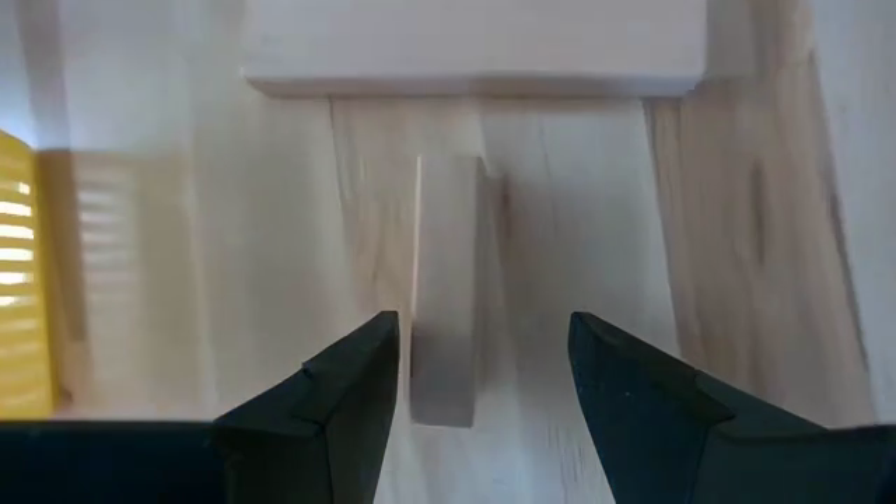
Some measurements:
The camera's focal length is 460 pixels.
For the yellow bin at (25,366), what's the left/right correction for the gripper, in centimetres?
Probably 13.7 centimetres to the left.
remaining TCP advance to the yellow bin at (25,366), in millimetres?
About 18 millimetres, forward only.
